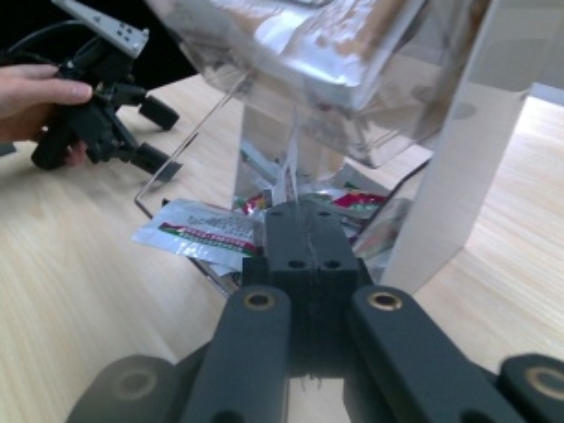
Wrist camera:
Judging by eye, the spot at pixel (x=15, y=401) is 0.226 m from the camera.
The additional distance from the camera to the spot at pixel (x=144, y=232), beyond the spot at pixel (x=304, y=78), is 0.070 m.
The depth of the spot at pixel (x=118, y=65) is 0.343 m.
The spot at pixel (x=500, y=359) is farther from the camera than the spot at pixel (x=436, y=138) by 0.056 m.
The spot at pixel (x=169, y=227) lies at roughly 0.217 m from the camera.
